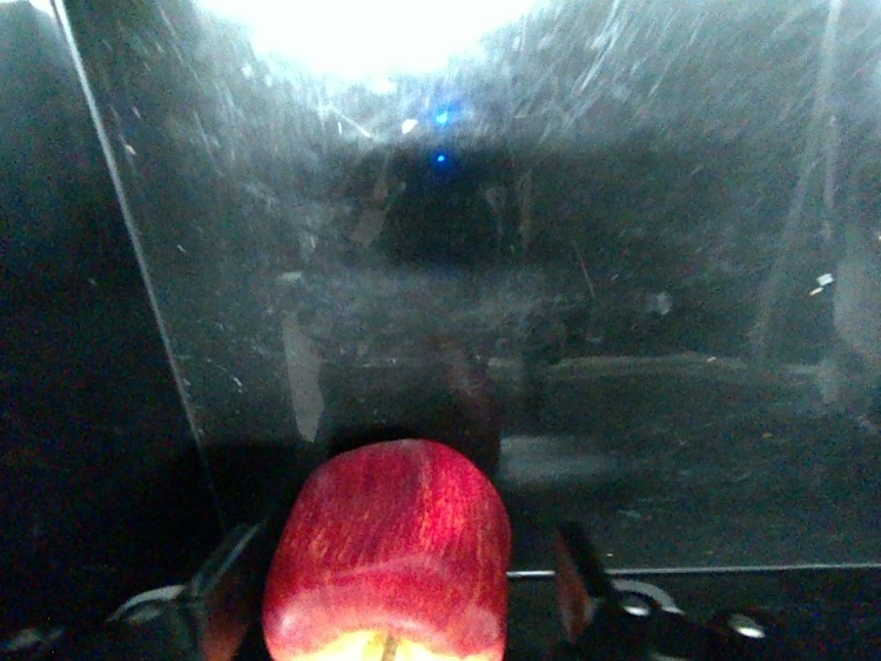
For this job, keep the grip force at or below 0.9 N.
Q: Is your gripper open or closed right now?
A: My gripper is open, with its fingers spread apart.
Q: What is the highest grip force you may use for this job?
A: 0.9 N
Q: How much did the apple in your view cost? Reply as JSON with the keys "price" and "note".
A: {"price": null, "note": "I can't tell the price from the photo."}
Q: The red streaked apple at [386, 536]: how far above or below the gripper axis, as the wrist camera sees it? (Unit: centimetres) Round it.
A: up: 2
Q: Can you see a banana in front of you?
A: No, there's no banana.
